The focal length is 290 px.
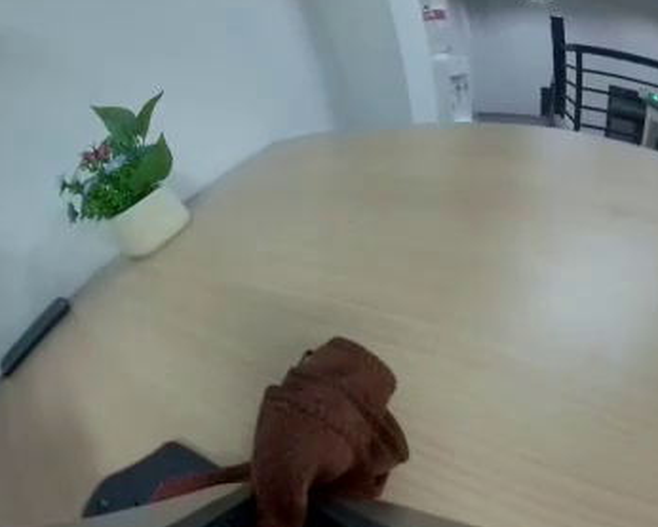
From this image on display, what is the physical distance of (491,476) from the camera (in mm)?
104

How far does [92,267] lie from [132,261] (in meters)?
0.11

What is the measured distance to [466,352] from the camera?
163 millimetres

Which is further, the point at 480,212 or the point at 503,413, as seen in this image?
the point at 480,212

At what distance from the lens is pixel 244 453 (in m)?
0.13

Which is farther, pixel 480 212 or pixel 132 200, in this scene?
pixel 132 200

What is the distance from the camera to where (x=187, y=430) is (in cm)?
15.1

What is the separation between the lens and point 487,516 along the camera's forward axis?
0.294 ft

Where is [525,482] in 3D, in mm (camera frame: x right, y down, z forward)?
(98, 93, 98)

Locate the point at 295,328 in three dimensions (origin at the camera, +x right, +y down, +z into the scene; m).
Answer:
(-0.024, 0.048, 0.209)

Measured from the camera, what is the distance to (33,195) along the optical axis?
0.34 m

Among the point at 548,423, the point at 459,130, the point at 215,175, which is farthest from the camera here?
the point at 215,175

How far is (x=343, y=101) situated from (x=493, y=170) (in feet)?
3.28

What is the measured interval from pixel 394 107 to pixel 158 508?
1335mm

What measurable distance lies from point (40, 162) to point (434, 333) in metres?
0.61

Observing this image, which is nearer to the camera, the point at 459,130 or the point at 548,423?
the point at 548,423

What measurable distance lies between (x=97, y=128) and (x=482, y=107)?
484.6 centimetres

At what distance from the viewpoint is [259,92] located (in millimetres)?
790

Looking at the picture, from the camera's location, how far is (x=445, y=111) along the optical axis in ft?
5.53

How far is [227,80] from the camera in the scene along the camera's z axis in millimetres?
688

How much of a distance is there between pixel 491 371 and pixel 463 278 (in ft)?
0.27

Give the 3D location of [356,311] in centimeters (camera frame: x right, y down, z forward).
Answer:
(2.1, 3.4, 21.0)

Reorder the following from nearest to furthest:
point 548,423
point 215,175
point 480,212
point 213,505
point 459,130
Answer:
point 213,505 → point 548,423 → point 480,212 → point 459,130 → point 215,175
